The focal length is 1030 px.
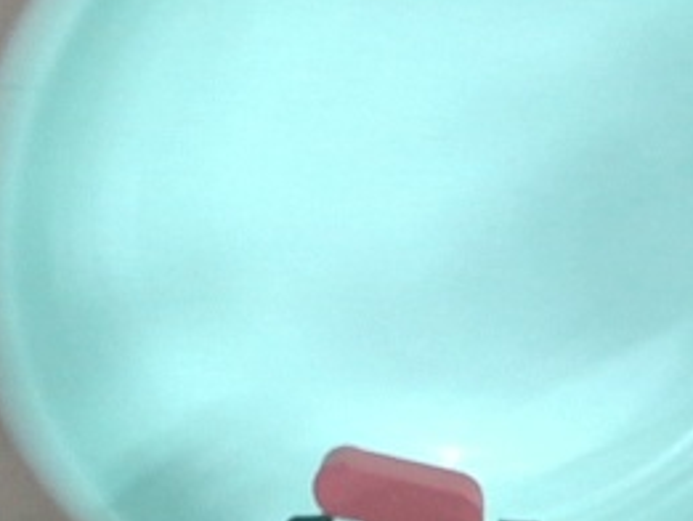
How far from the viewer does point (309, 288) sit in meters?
0.231

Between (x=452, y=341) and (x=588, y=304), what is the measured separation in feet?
0.107

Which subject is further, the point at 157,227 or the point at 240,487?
the point at 240,487

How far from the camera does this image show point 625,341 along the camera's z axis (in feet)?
0.783

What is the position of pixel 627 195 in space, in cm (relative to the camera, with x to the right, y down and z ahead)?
(6.3, -1.5, 22.4)

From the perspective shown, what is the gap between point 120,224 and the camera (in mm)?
221

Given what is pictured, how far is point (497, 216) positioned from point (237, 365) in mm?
67

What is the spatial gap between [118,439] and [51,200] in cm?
5.6

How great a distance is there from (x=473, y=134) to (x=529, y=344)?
5.3 cm

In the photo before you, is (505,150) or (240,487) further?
(240,487)

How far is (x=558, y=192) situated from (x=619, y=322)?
3.7 centimetres

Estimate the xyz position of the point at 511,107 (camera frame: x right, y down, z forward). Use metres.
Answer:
(0.035, -0.033, 0.216)

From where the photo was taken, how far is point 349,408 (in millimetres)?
243

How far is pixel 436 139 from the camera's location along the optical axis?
219 mm

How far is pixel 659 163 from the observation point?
22.1 cm

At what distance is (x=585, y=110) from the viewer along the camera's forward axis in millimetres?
216

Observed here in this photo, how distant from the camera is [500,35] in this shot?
0.210 metres

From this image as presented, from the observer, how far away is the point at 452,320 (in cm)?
23.6

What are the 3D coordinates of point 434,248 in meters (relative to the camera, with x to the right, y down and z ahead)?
(0.020, -0.003, 0.229)

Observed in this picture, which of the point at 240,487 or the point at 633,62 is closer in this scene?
the point at 633,62

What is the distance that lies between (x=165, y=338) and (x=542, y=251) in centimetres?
8.5
